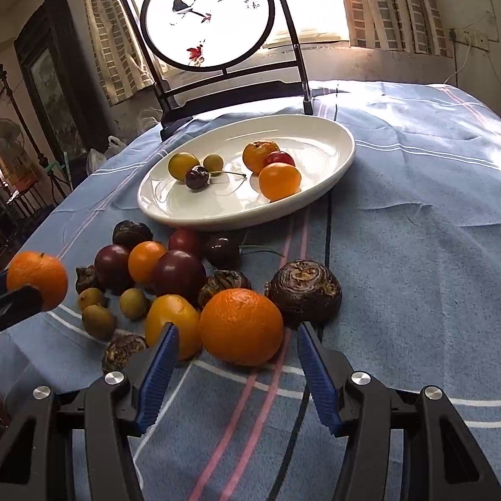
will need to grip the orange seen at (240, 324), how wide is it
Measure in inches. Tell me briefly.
The orange seen at (240, 324) is roughly 1.7 in across.
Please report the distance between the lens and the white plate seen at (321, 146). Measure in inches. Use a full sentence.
Seen from the camera, the white plate seen at (321, 146) lies at a depth of 11.2 in.
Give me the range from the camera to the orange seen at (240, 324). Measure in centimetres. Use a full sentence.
The z-distance from the camera to the orange seen at (240, 324) is 12.1 cm.
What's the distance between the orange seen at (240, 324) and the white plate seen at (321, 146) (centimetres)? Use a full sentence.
The white plate seen at (321, 146) lies at a distance from the orange seen at (240, 324) of about 25.5 cm.
